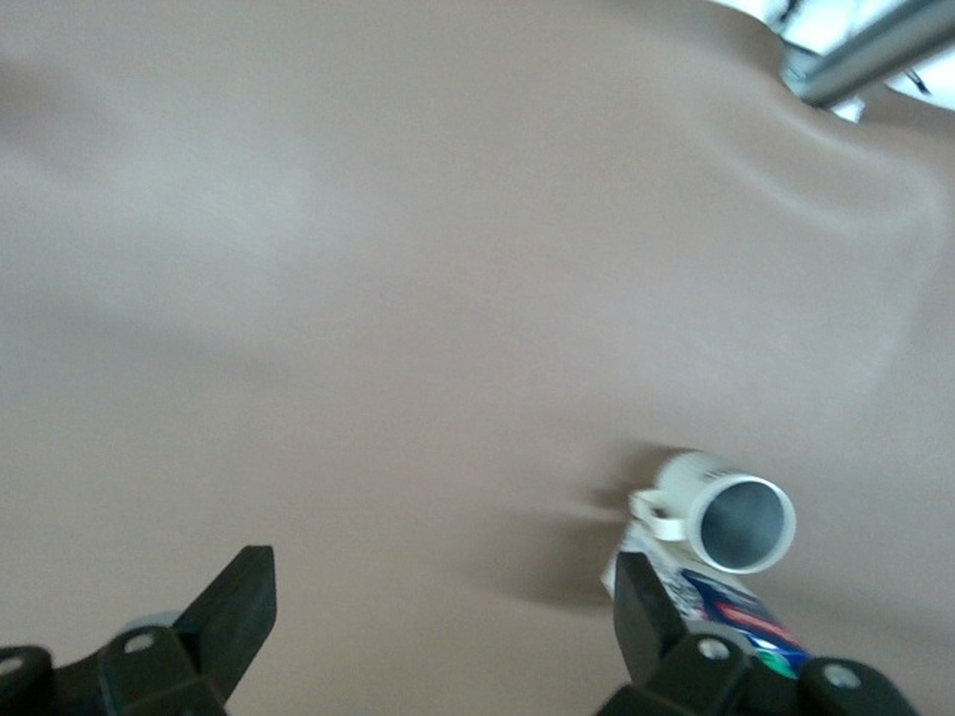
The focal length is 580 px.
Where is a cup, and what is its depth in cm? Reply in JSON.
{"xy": [731, 513], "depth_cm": 53.8}
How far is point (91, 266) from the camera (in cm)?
51.6
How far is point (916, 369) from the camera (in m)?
0.563
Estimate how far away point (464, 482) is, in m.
0.552
